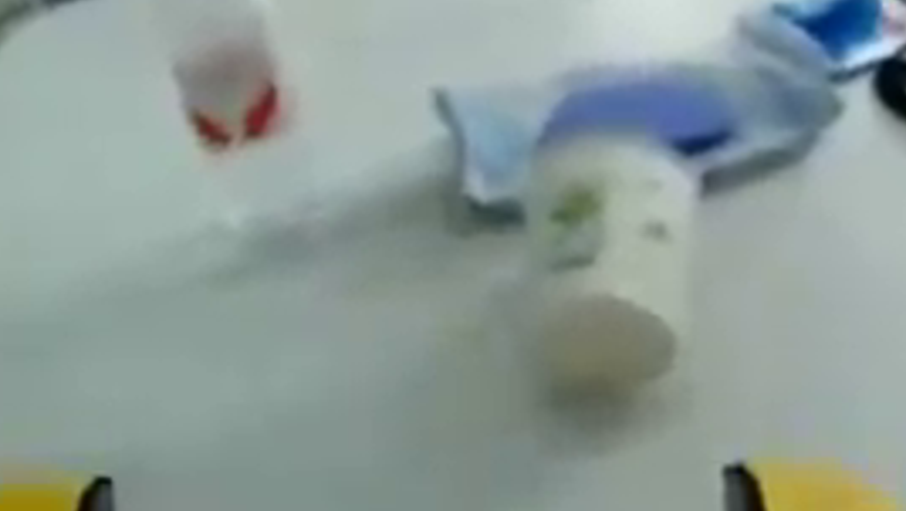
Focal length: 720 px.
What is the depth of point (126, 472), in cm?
25.8
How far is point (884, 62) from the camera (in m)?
0.397
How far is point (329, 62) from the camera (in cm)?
58.1
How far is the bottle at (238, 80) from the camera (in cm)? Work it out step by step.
Actual size ≈ 4.9 cm
Endpoints: (180, 95), (282, 69)
Apparent size = √((282 - 180)² + (95 - 69)²) = 105 px
Depth = focal length × actual size / apparent size = 720 × 4.9 / 105 = 33.6 cm
